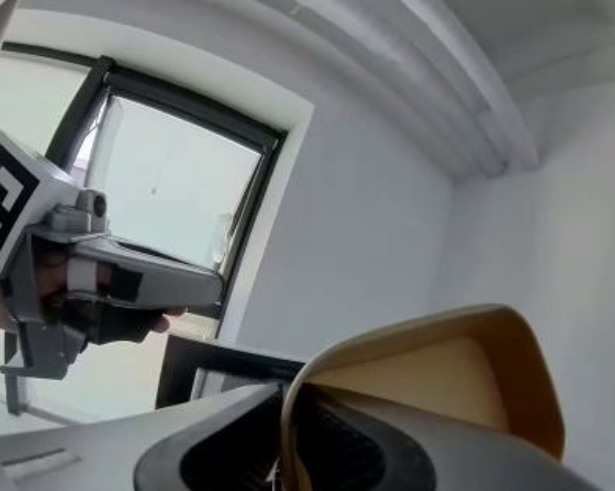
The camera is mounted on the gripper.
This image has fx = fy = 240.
What's the range from the camera to point (x=341, y=294)?

It's about 93.8 cm away.

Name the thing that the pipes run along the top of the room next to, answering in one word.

Ceiling

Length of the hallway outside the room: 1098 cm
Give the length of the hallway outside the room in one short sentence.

The hallway outside the room is 1098 cm long.

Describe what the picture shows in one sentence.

A tilted, low-angle view of a white room shows a hand holding a grey gripper-like device in front of a dark-framed window, with a tan curved object in the foreground and pipes near the ceiling.

Tell me if the thin tan wall located at (x=459, y=376) is farther away than point (x=327, y=177). Return a boolean.

False

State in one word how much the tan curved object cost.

Unknown

